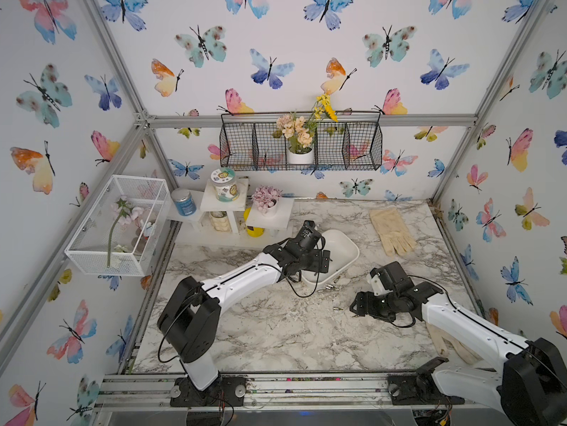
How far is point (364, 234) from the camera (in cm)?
111.6
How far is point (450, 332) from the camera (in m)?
0.540
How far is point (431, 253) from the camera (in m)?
1.053
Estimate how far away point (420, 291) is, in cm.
61.5
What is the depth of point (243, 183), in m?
0.973
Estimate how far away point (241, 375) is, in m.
0.783
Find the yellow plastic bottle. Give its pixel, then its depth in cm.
(254, 231), 104.5 cm
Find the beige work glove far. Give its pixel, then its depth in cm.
(393, 234), 110.0 cm
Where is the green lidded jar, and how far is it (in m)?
(226, 187), 0.862 m
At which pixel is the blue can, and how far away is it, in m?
(185, 204), 0.921 m
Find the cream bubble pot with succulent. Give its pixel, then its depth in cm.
(220, 220), 105.2 cm
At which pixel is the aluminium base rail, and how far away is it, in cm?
(319, 389), 76.4 cm
